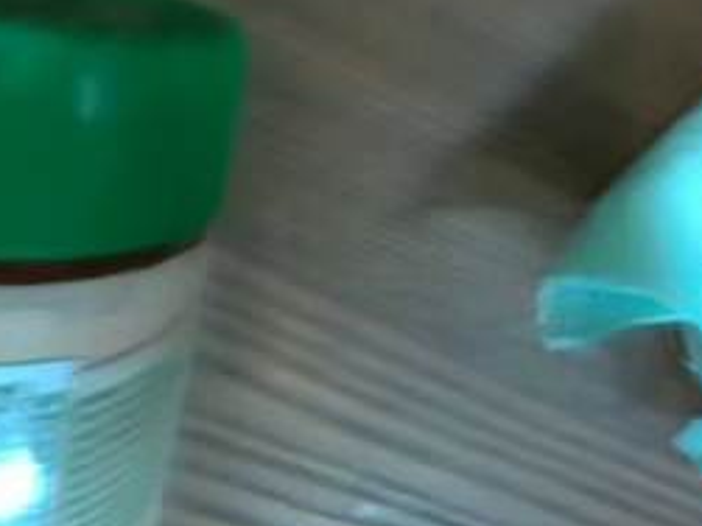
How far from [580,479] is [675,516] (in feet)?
0.098

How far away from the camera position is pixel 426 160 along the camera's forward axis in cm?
16.8

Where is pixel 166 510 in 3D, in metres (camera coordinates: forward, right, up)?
(0.183, -0.038, -0.051)

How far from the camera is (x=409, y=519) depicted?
20.0 cm

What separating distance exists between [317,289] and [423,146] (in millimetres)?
33

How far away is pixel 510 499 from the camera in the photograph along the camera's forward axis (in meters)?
0.205

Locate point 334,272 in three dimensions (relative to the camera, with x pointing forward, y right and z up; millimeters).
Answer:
(172, -4, -2)

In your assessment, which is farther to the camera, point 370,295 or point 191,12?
point 370,295

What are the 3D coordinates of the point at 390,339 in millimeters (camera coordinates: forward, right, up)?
(181, 7, -15)

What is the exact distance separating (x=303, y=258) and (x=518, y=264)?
43 millimetres

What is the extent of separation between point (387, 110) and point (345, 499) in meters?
0.084

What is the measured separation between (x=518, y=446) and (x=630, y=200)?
65mm

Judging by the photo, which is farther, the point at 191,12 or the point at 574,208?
the point at 574,208

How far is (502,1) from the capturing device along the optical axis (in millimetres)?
160

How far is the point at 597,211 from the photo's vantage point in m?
0.167

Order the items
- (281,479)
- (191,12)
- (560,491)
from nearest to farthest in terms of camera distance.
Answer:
(191,12) < (281,479) < (560,491)

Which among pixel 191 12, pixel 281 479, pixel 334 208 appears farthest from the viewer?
pixel 281 479

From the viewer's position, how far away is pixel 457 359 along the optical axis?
0.613 ft

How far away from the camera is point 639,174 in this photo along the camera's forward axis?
163 millimetres

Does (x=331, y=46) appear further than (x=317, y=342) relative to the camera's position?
No

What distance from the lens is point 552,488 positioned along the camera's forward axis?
0.207 meters

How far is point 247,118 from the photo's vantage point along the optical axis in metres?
0.155

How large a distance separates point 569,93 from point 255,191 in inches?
2.36
